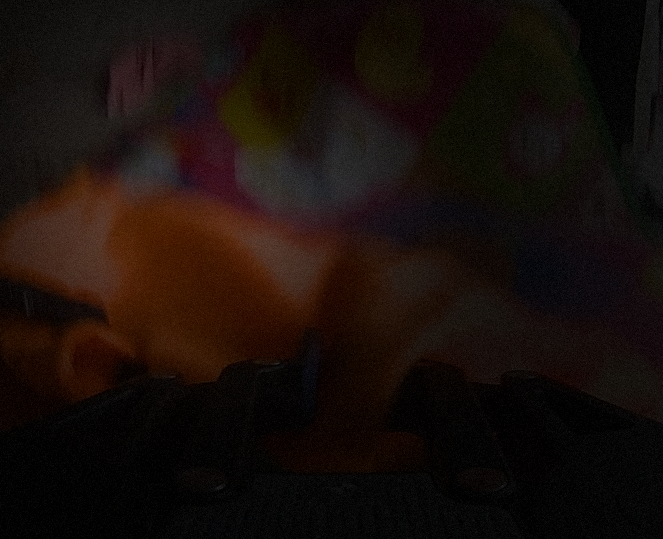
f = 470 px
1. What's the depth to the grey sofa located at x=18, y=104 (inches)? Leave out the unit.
44.2
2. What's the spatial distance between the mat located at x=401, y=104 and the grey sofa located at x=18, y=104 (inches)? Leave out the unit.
46.2
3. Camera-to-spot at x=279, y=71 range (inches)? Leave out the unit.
29.3
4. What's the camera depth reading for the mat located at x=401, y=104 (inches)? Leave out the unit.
23.6
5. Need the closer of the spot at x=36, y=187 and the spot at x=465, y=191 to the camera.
spot at x=465, y=191
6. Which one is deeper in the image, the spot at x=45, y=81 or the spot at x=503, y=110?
spot at x=45, y=81
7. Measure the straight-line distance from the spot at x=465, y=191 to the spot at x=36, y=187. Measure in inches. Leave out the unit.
36.2
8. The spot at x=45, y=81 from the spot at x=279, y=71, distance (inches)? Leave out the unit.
42.6
